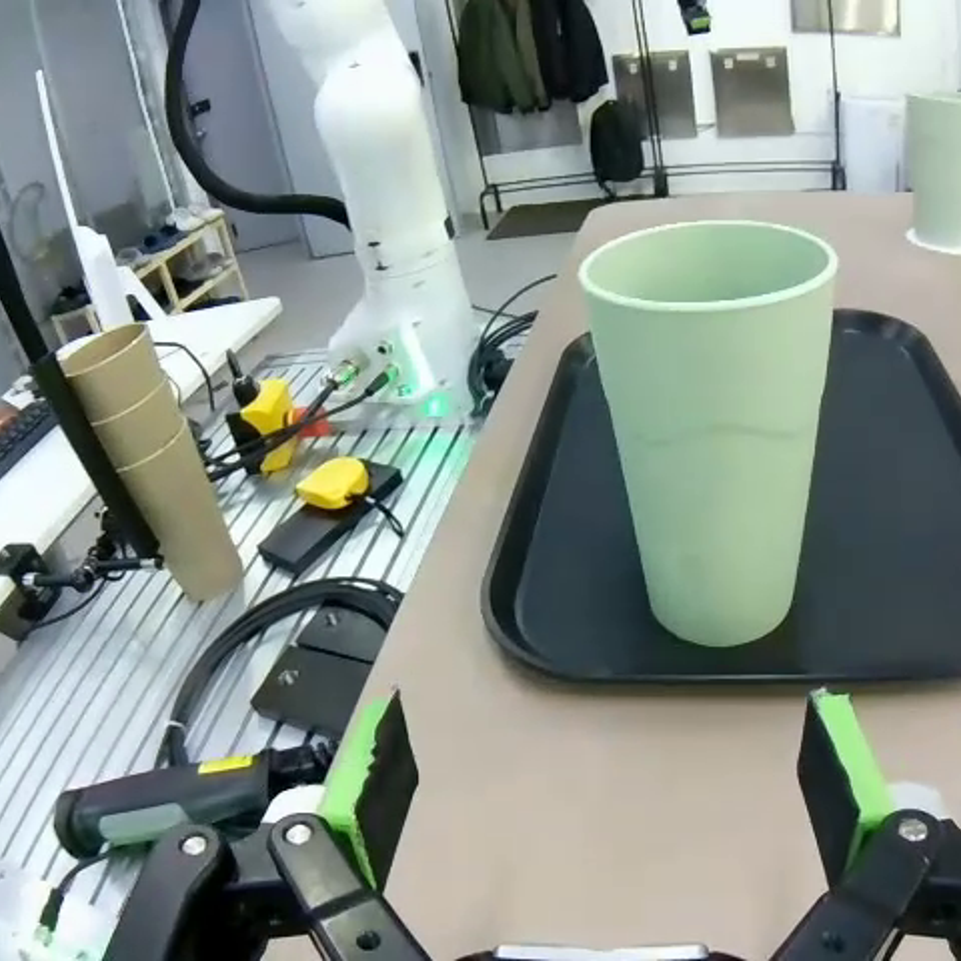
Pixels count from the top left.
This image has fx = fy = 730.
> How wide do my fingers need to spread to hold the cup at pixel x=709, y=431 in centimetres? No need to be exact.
7
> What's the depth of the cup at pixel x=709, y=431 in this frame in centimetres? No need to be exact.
23
